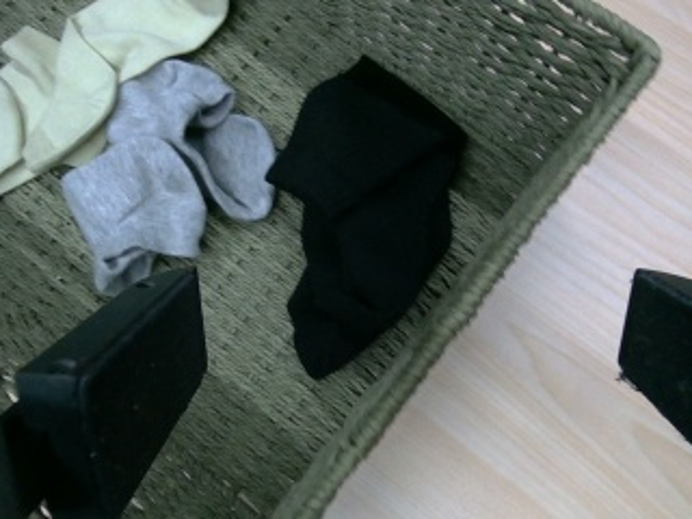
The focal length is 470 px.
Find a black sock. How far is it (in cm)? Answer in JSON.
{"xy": [375, 206], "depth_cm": 24.1}
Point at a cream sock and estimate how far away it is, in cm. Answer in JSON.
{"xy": [52, 89], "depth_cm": 28.2}
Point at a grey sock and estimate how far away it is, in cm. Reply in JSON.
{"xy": [167, 176], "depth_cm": 25.6}
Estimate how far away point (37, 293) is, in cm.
27.5
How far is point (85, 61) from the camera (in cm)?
28.1
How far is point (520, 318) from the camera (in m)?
0.268
